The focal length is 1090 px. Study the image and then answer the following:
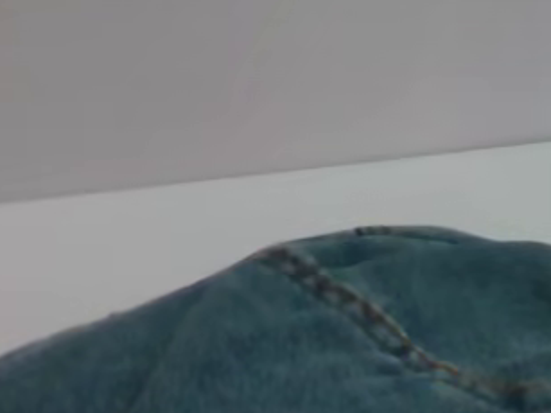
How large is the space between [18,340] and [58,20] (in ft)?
0.458

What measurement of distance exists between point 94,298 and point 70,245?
0.047 meters

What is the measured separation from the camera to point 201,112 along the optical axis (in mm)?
484

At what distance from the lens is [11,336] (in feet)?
1.130

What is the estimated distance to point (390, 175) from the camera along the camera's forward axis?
54.7 cm

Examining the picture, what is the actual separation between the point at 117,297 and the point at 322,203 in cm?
14.2

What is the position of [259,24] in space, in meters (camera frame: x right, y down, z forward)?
(-0.007, -0.081, 0.485)

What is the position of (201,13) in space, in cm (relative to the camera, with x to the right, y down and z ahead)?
(-3.1, -8.2, 46.4)

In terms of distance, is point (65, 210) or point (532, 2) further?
point (532, 2)

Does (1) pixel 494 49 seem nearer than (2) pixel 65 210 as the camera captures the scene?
No

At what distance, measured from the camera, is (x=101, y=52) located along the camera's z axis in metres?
0.441

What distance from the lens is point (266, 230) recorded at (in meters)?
0.454

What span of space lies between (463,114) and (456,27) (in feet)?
0.175

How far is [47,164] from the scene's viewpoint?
0.446 m

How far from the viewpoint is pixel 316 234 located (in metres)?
0.456

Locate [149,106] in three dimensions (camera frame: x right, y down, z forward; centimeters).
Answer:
(-5.3, -4.2, 46.6)

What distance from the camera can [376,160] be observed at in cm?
56.7

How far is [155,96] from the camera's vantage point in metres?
0.465

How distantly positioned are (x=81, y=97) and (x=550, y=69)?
0.307 meters

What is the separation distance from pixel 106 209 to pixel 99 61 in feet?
0.198

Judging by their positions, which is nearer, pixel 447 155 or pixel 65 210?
pixel 65 210
